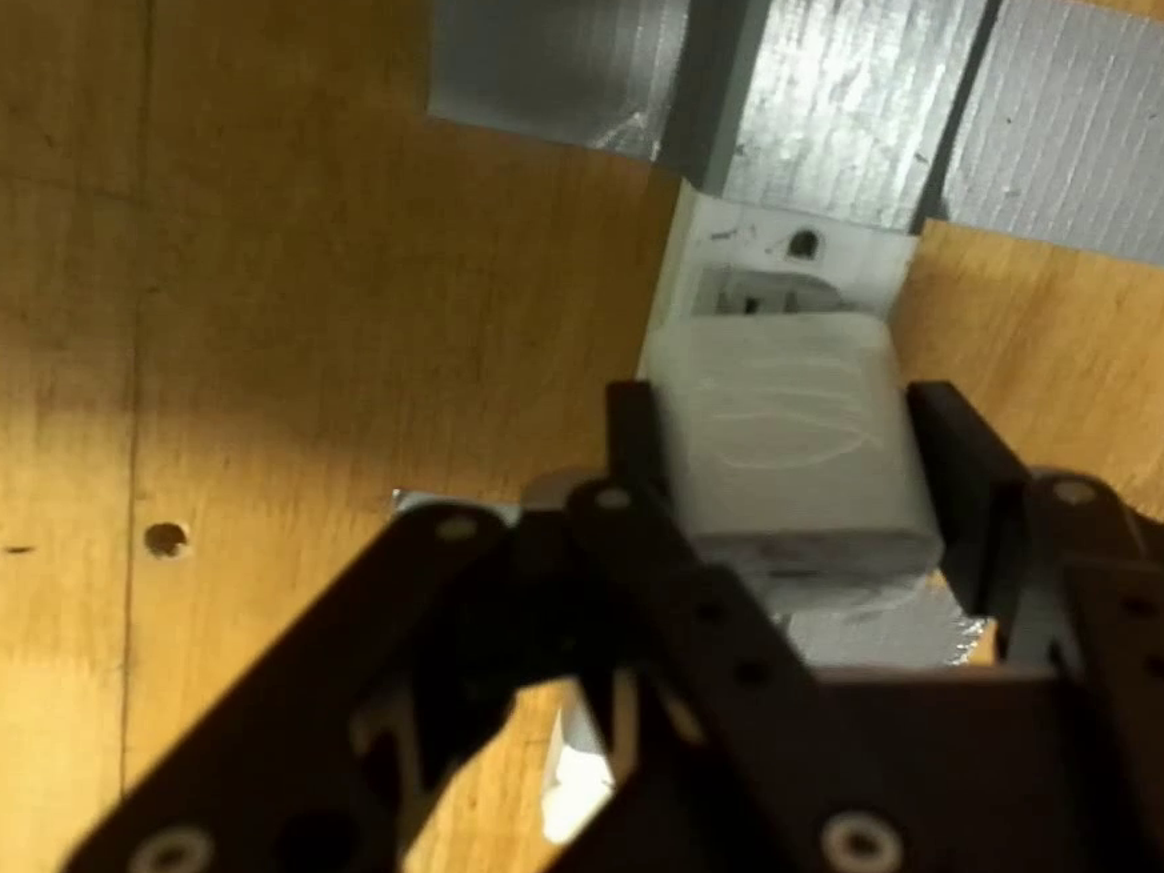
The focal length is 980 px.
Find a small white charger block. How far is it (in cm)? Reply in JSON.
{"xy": [790, 444], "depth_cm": 15.4}
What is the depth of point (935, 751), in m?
0.086
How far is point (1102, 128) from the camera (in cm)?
20.4
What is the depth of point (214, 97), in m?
0.191
